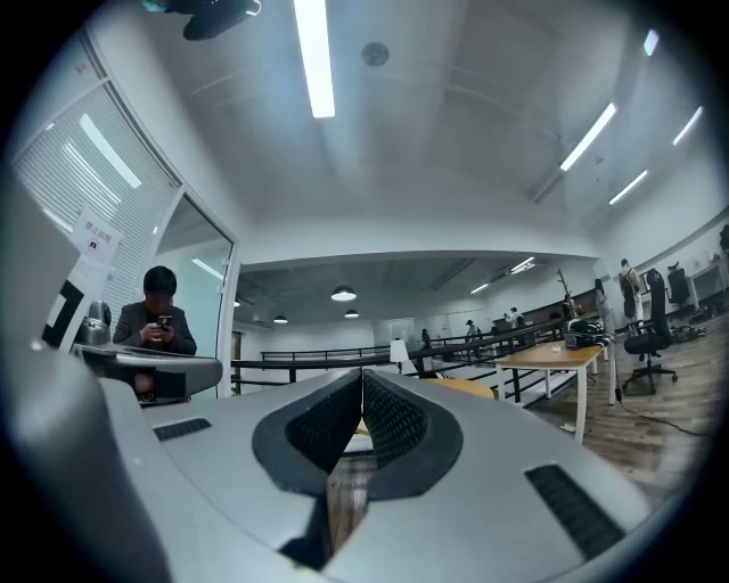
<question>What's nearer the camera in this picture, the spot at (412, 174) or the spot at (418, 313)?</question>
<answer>spot at (412, 174)</answer>
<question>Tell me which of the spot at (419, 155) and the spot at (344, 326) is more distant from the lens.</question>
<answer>spot at (344, 326)</answer>
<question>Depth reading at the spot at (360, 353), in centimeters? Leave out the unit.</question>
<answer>616</answer>
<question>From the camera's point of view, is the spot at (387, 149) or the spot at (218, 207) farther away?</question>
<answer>spot at (387, 149)</answer>
